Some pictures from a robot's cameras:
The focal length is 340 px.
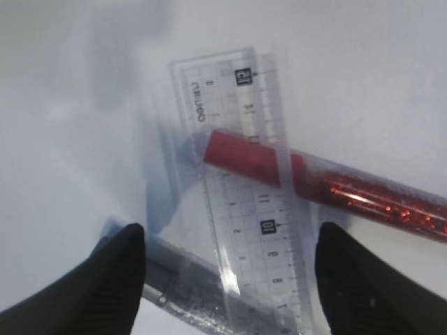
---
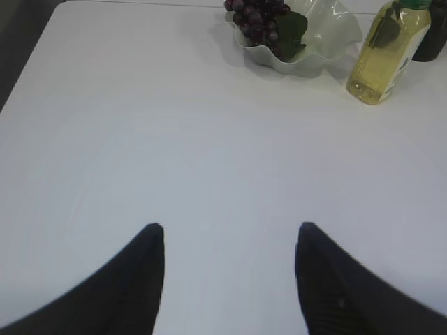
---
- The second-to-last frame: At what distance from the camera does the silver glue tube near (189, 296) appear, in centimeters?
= 12.9
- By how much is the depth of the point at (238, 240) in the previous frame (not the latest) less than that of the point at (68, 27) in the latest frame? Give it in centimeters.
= 47.8
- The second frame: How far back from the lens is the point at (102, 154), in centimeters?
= 43.5
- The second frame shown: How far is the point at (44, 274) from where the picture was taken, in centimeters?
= 34.0
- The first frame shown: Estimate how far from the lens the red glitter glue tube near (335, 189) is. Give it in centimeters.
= 11.7
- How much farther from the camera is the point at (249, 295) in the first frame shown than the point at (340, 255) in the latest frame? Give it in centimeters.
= 3.6
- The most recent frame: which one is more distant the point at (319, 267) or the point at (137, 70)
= point at (137, 70)
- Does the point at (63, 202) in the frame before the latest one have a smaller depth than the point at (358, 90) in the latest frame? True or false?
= True
